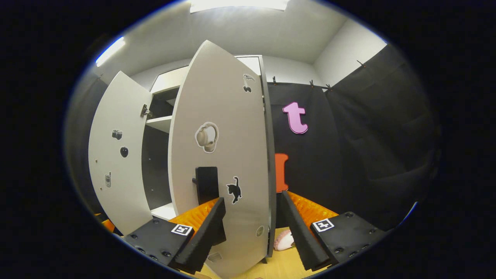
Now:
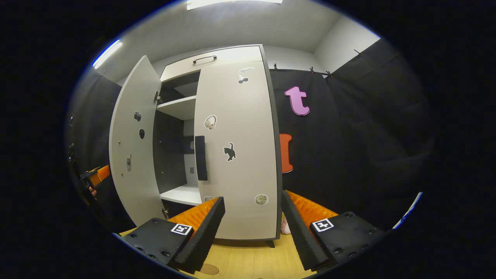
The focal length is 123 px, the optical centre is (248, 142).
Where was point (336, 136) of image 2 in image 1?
[334, 154]
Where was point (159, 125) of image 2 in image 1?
[148, 142]
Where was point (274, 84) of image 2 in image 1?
[272, 99]
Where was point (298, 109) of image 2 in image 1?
[296, 126]
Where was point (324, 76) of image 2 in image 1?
[324, 90]
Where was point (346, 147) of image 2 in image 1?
[344, 165]
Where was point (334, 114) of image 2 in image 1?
[333, 130]
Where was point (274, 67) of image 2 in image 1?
[273, 80]
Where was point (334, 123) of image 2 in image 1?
[332, 140]
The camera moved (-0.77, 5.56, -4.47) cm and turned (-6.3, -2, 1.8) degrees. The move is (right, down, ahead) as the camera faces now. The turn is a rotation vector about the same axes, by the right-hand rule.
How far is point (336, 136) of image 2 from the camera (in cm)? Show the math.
In image 1: (334, 154)
Lens distortion: too large to triangulate
Depth ≈ 85.8 cm
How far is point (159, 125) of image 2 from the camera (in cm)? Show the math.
In image 1: (148, 142)
Lens distortion: too large to triangulate
Depth ≈ 49.6 cm
